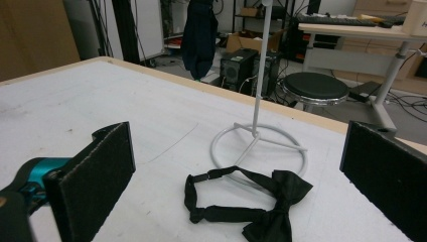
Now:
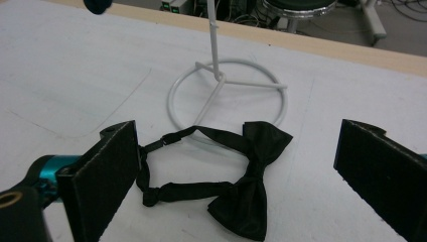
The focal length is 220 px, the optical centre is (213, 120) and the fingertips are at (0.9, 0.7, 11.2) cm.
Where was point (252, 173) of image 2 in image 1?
[280, 206]
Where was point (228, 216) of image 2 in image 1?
[258, 239]
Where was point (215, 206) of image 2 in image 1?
[248, 229]
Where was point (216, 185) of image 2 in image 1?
[251, 210]
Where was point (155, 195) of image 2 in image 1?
[201, 213]
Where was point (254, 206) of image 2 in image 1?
[281, 233]
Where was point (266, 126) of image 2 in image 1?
[291, 174]
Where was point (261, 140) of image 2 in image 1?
[287, 183]
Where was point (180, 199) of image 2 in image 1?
[220, 220]
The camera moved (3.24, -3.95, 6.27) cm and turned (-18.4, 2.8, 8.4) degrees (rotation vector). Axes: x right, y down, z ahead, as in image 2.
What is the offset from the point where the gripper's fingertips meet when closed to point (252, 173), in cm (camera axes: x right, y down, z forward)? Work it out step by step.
Match in image 1: (280, 206)
Lens distortion: small
With the camera's turn undone = (280, 206) rotated by (18.4, -2.8, -8.4) degrees = (271, 122)
Disparity in y = 122 - 173 = -51 px
Pixels from centre = 122 - 120 = 2 px
Depth = (focal length * move down - pixels from centre * move ahead) / disparity = (220 * (-3.95) - 2 * 6.27) / (-51) = (-869 - 12.54) / (-51) = -881.54 / (-51) = 17.3 cm
Right of the camera = (x - centre x) * depth / focal length = (252 - 213) * 17.3 / 220 = 3.1 cm
Down from the camera = (y - centre y) * depth / focal length = (173 - 120) * 17.3 / 220 = 4.2 cm
Offset = (right, down, depth) - fingertips = (3.1, 4.2, 17.3) - (0.9, 0.7, 11.2) = (2.2, 3.5, 6.1) cm
Between the fingers? no
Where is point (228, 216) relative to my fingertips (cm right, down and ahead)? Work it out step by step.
Match in image 1: (258, 239)
Lens distortion: small
With the camera's turn undone = (258, 239) rotated by (18.4, -2.8, -8.4) degrees = (253, 152)
Disparity in y = 152 - 216 = -64 px
Pixels from centre = 152 - 120 = 32 px
Depth = (focal length * move down - pixels from centre * move ahead) / disparity = (220 * (-3.95) - 32 * 6.27) / (-64) = (-869 - 200.64) / (-64) = -1069.64 / (-64) = 16.7 cm
Right of the camera = (x - centre x) * depth / focal length = (228 - 213) * 16.7 / 220 = 1.1 cm
Down from the camera = (y - centre y) * depth / focal length = (216 - 120) * 16.7 / 220 = 7.3 cm
Offset = (right, down, depth) - fingertips = (1.1, 7.3, 16.7) - (0.9, 0.7, 11.2) = (0.2, 6.6, 5.5) cm
Between the fingers? no
